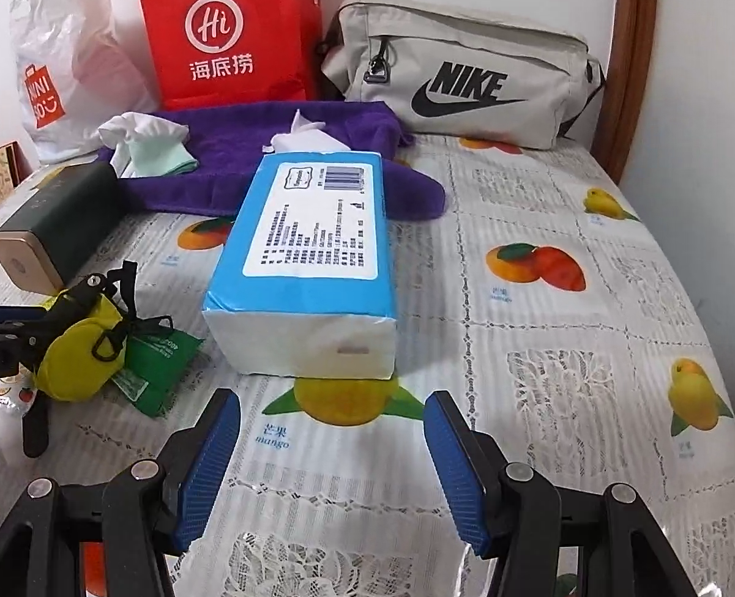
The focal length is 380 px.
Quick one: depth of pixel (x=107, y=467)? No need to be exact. 15 cm
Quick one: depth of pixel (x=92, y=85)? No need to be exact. 35 cm
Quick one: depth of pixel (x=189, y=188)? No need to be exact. 29 cm
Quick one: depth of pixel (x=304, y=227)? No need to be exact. 19 cm
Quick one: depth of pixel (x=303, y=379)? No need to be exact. 20 cm
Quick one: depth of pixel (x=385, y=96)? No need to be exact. 42 cm
